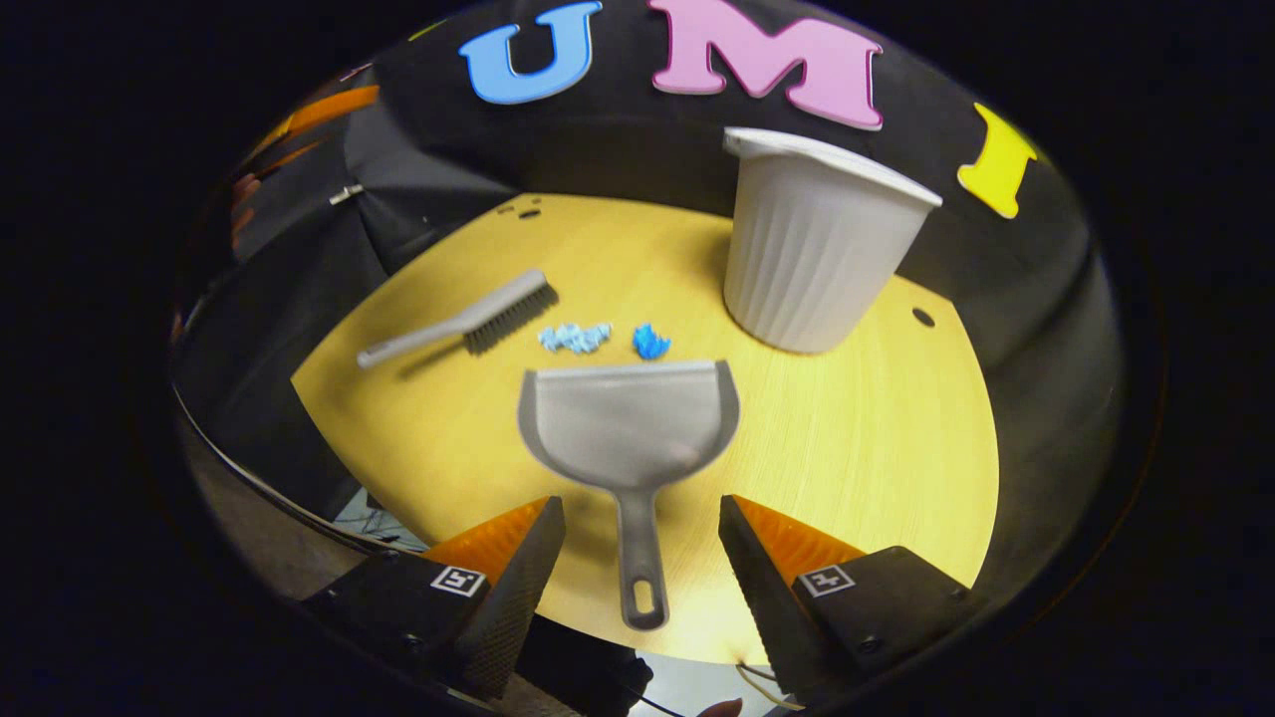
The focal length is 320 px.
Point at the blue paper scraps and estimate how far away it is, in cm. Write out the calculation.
Location: (592, 340)
Opposite edges: (538, 339), (608, 339)
Size in the image = 608 - 538 = 70 px
Physical size ≈ 8.6 cm
Distance = focal length · physical size / size in the image = 320 · 8.6 / 70 = 39.3 cm
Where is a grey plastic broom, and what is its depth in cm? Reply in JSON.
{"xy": [469, 319], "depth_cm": 34.3}
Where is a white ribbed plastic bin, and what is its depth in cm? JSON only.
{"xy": [812, 249], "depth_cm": 23.7}
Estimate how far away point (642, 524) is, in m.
0.225
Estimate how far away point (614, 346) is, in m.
0.376
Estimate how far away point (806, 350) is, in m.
0.345
